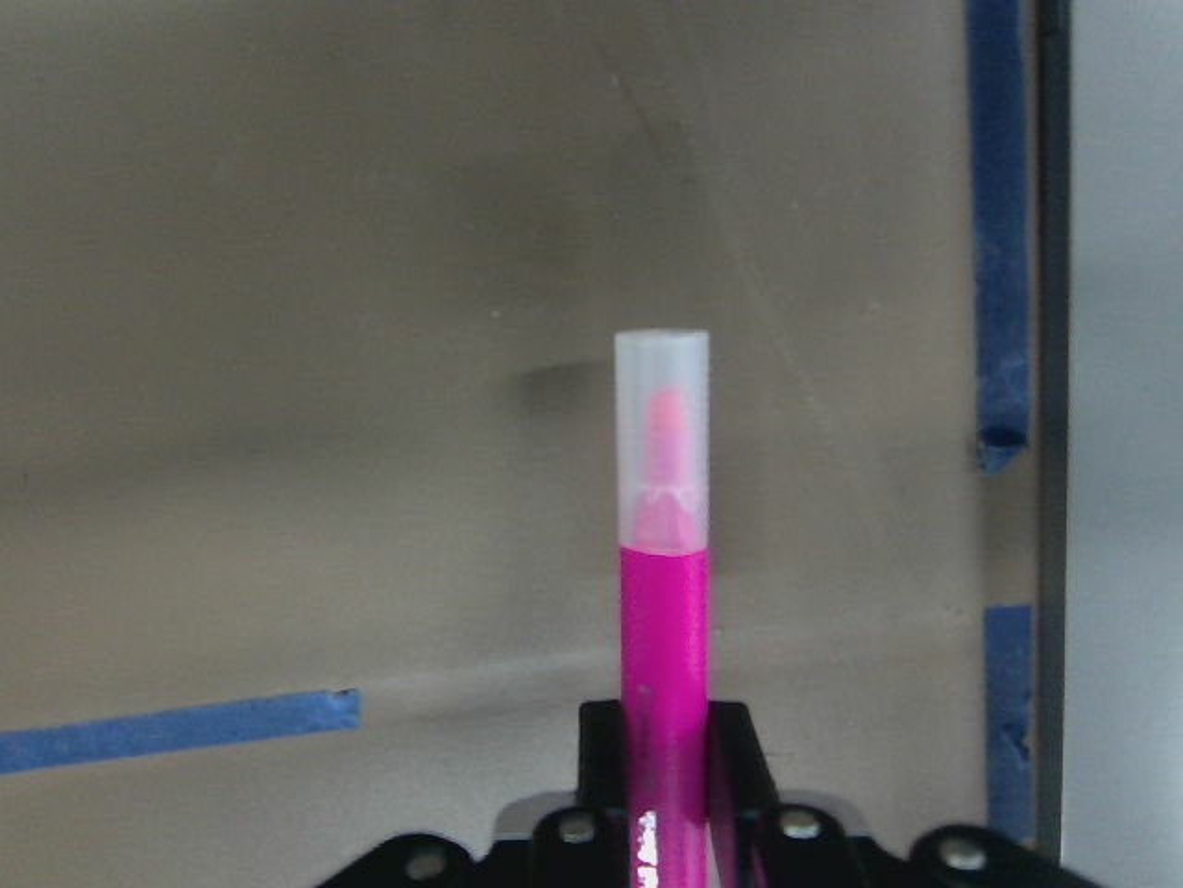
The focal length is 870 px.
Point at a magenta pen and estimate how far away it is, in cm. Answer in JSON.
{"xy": [658, 361], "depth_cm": 14.0}
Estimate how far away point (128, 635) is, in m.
0.18
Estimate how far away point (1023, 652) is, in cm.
19.3
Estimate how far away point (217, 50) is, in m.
0.14
